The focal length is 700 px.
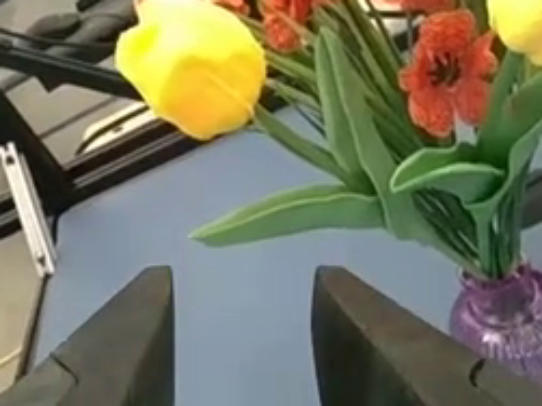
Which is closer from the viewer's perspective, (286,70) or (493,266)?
(286,70)

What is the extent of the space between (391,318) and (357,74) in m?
0.17

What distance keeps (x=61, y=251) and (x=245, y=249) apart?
0.799 ft

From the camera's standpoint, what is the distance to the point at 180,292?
23.72 inches

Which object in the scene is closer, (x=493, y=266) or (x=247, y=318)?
(x=493, y=266)

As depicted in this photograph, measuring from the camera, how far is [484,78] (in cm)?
21.0

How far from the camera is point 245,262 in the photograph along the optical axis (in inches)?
23.40

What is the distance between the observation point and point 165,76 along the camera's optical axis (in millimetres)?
176

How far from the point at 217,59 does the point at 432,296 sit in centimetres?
34.2

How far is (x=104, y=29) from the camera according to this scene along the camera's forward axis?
1036 millimetres

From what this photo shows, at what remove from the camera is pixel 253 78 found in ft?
0.63

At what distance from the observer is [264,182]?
666mm

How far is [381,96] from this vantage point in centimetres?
24.5

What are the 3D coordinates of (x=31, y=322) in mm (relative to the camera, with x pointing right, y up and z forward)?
(-237, -118, 667)

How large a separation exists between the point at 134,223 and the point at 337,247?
0.815 feet

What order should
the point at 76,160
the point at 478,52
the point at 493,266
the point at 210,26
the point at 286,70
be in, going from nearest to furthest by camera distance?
the point at 210,26 → the point at 478,52 → the point at 286,70 → the point at 493,266 → the point at 76,160

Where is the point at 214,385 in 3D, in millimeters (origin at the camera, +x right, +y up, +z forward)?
(-42, -132, 508)

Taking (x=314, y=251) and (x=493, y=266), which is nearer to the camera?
(x=493, y=266)

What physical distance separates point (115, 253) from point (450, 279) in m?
0.34

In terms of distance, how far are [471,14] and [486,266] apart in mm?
134

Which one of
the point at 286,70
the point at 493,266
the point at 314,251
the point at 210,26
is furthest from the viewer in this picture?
the point at 314,251

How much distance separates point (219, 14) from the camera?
18.3 cm

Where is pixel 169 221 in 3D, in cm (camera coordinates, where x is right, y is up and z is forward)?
(-10.3, -1.8, 69.3)
